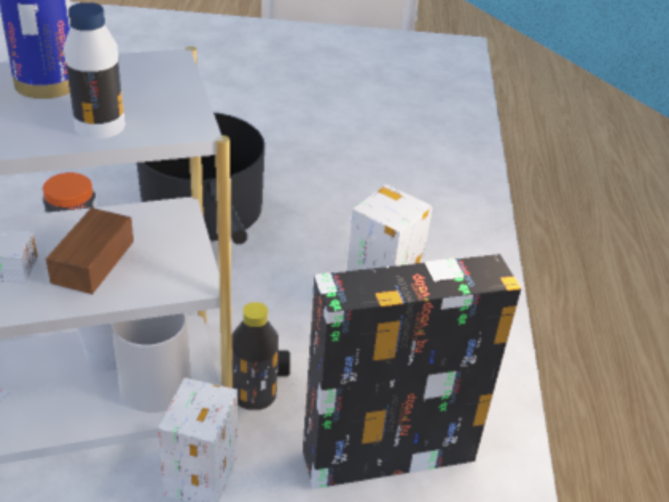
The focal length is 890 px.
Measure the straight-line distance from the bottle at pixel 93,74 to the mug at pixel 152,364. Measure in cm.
38
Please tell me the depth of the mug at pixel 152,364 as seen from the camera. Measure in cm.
102
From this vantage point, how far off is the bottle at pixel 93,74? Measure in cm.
78
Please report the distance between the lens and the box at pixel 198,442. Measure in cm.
92
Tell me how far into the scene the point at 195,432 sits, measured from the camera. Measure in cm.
92
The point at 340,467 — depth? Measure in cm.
100
